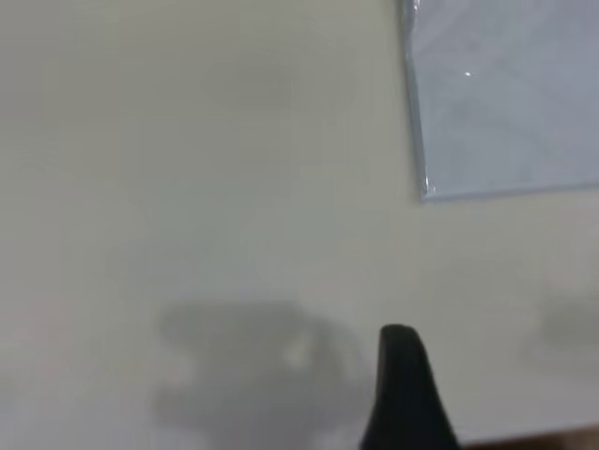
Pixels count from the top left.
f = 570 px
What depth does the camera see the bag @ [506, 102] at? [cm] about 44.8 centimetres
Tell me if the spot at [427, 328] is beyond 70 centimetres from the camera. no
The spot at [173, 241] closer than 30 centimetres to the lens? no
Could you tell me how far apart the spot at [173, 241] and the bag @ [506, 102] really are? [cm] about 27.6 centimetres
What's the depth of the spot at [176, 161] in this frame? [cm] about 43.1 centimetres
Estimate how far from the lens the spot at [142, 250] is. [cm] about 41.9 centimetres
